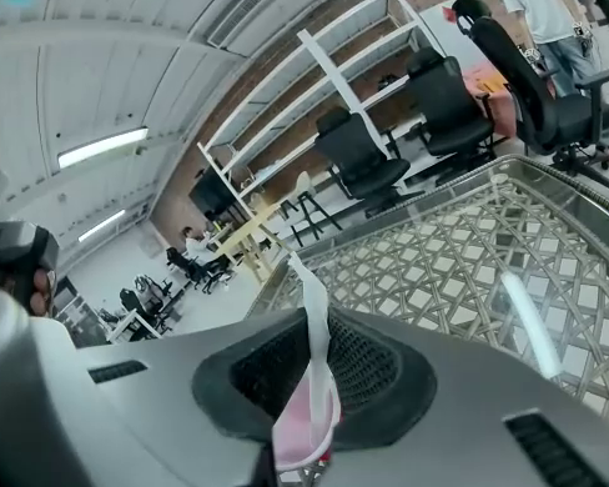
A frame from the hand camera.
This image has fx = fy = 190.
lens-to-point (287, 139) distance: 2.37 metres
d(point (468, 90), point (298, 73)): 1.84 metres
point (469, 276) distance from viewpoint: 0.17 metres
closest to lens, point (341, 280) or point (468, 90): point (341, 280)
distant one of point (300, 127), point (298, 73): point (300, 127)
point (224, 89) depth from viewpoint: 2.09 metres
